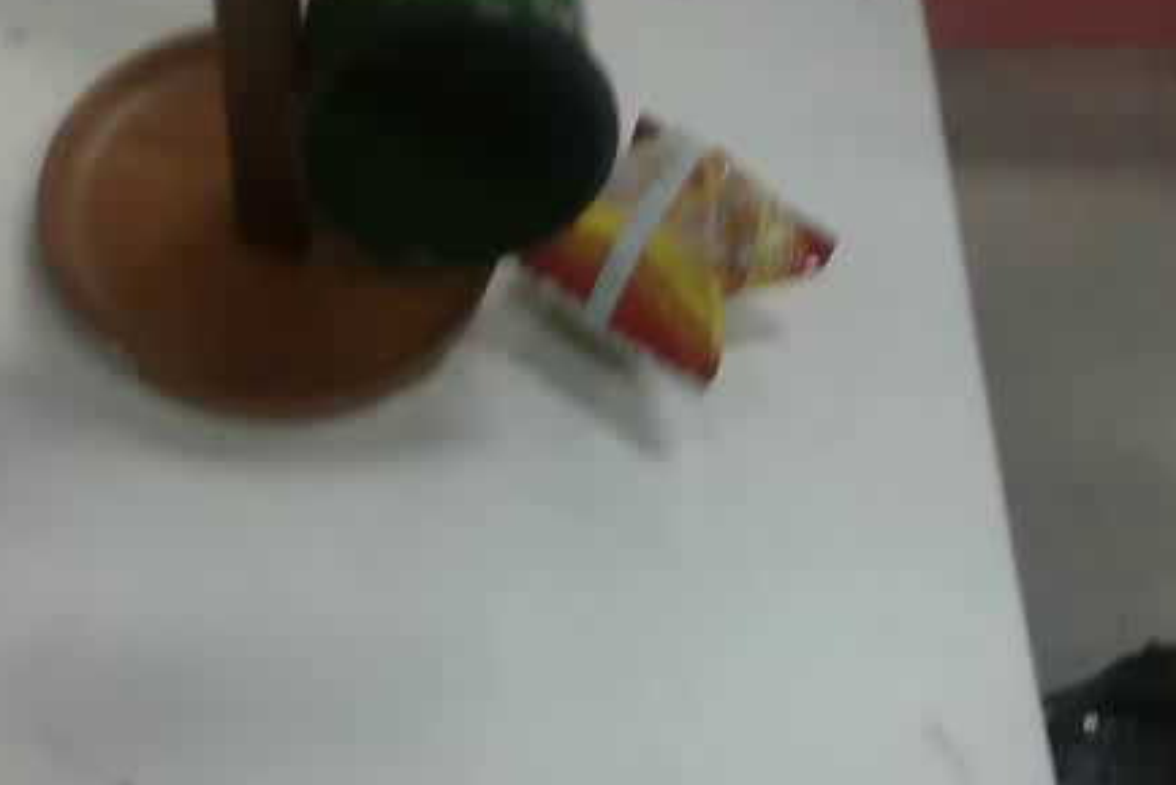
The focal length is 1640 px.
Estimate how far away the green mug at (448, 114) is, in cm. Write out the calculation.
Physical span ≈ 11.3 cm
Endpoints: (234, 114), (617, 114)
Span in pixels = 617 - 234 = 383 px
Depth = focal length × physical span / span in pixels = 1640 × 11.3 / 383 = 48.4 cm
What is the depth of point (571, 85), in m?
0.443
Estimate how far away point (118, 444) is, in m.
0.519
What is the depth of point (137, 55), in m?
0.553
